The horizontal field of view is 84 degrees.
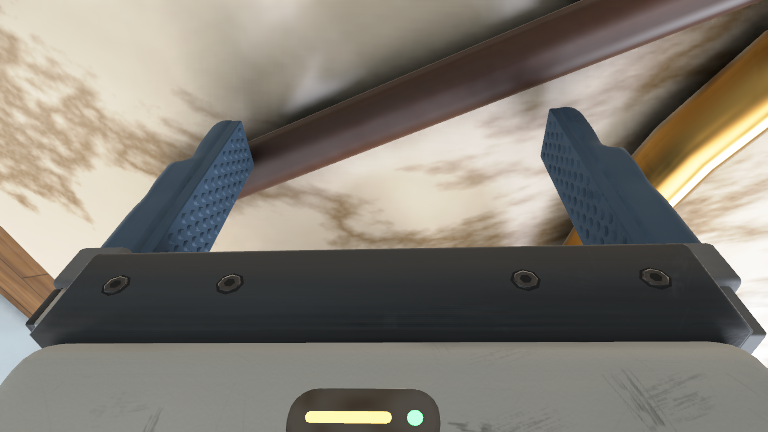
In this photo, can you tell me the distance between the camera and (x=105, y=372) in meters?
0.061

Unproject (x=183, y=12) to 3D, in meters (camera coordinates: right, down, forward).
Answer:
(-0.073, -0.074, 0.155)

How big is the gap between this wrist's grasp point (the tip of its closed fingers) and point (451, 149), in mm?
35

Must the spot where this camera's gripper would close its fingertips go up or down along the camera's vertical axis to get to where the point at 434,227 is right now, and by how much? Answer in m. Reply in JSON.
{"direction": "down", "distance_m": 0.035}

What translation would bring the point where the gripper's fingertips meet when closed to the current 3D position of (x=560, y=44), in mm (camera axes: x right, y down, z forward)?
(53, -26, -23)

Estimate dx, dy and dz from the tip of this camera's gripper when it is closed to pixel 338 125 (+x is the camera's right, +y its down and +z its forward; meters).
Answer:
(-0.020, -0.004, -0.001)

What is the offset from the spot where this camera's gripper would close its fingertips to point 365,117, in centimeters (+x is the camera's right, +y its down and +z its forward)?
(-1.0, -0.7, -0.4)

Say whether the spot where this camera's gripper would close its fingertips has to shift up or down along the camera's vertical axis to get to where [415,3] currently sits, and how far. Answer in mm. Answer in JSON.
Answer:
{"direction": "up", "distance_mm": 45}

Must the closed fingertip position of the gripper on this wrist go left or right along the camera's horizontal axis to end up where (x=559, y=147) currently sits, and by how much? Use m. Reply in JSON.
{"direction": "right", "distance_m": 0.054}

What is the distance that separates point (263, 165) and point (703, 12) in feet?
0.513

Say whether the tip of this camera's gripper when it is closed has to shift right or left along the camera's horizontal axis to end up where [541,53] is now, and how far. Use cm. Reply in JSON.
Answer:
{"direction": "right", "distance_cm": 4.8}

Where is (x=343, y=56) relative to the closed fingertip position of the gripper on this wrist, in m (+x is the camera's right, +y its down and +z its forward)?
(-0.019, -0.031, 0.001)

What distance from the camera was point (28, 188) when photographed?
208 millimetres

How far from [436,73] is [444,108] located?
12 millimetres

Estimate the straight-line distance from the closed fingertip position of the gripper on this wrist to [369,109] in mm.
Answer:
14

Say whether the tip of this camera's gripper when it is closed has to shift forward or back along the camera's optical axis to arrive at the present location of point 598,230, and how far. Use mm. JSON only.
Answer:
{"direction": "back", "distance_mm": 49}

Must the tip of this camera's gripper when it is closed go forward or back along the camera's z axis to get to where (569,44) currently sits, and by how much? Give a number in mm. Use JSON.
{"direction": "back", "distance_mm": 24}

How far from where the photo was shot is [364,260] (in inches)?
3.04

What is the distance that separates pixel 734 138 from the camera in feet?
0.482

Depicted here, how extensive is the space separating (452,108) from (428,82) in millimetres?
13
